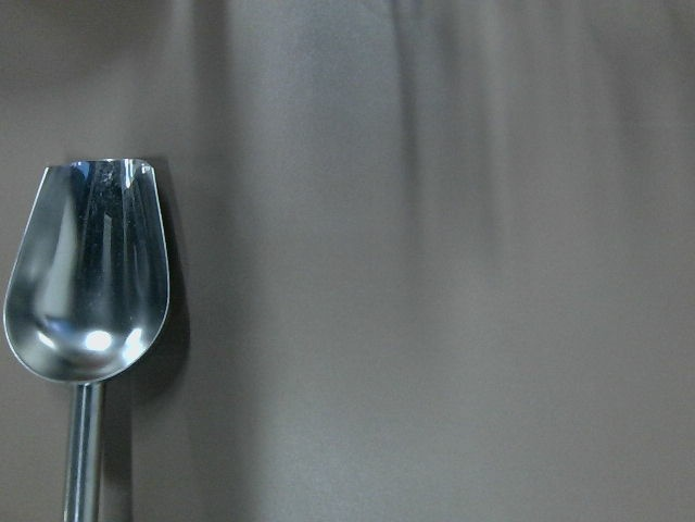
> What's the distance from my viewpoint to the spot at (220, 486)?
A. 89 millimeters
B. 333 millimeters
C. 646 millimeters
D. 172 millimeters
B.
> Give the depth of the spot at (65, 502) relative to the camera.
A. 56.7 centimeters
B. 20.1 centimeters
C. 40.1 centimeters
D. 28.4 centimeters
D.
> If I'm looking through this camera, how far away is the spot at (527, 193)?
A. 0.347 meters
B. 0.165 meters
A.
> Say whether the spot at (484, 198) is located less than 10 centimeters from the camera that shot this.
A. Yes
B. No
B.
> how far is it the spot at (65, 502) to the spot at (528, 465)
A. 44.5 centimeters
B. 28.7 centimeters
B.
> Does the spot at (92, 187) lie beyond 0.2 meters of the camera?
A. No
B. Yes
B.
